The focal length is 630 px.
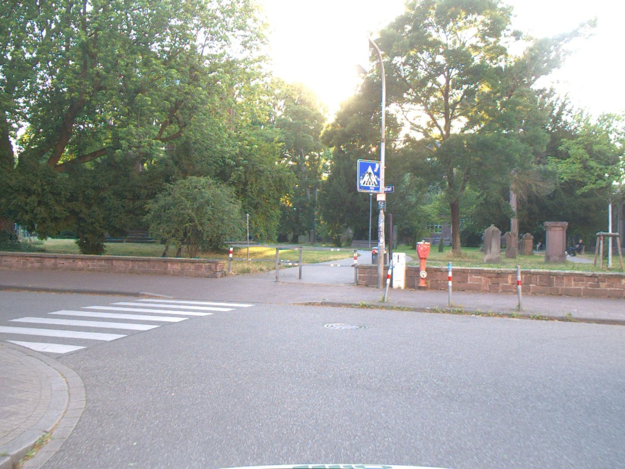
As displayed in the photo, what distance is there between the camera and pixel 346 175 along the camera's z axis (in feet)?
199

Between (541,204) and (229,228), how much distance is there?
3858 cm

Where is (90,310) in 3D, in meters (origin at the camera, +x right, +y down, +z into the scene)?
(-4.34, 1.42, 12.33)

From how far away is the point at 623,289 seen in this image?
1579 cm

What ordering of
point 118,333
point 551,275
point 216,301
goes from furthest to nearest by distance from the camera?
point 551,275
point 216,301
point 118,333

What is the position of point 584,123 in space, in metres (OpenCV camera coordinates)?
(9.15, -3.57, 21.24)

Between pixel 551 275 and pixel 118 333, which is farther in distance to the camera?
pixel 551 275

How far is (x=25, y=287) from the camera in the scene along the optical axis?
57.8ft

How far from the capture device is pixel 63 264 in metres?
21.5

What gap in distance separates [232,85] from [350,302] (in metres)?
9.85

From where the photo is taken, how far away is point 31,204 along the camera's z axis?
21.8 metres

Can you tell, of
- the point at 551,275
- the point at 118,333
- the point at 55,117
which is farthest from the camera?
the point at 55,117

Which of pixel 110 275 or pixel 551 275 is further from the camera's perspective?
pixel 110 275

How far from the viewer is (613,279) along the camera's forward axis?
52.1ft

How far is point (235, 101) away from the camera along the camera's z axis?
2388 centimetres

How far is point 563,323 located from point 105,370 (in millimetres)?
8013

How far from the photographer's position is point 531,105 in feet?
109

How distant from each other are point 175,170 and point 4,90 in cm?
623

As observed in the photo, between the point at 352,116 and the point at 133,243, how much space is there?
45.5ft

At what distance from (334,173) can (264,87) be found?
129 feet

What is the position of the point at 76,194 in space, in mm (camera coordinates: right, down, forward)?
(-8916, -1431, 23749)

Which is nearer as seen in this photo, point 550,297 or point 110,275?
point 550,297

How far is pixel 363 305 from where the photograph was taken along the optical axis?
1399 cm
